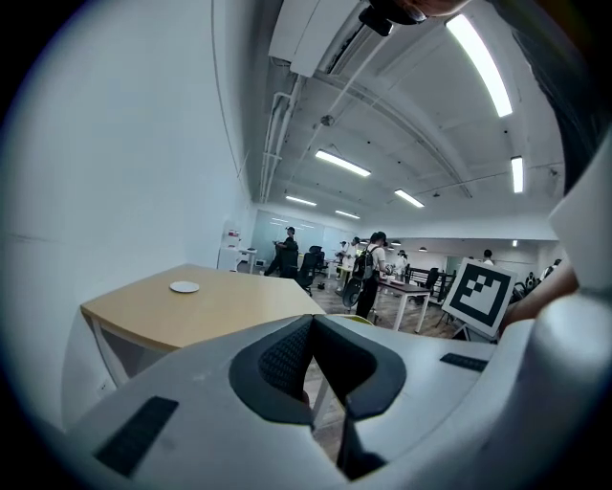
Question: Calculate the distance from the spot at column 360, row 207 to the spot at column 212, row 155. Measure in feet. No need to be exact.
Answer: 18 ft.

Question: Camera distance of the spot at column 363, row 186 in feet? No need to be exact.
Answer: 15 ft.

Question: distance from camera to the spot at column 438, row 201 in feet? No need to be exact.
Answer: 13 ft.

